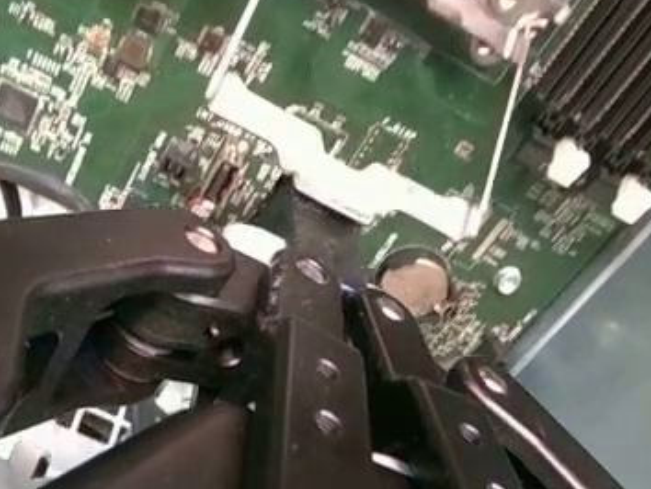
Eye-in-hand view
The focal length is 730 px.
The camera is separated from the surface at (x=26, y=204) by 0.214 meters.
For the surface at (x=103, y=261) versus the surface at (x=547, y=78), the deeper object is the surface at (x=547, y=78).
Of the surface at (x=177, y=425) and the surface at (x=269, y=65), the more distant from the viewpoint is the surface at (x=269, y=65).
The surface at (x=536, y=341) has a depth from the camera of 0.224 meters.
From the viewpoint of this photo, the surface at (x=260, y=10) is 0.180 meters away.
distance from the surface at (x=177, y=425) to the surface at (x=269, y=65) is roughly 0.126 meters
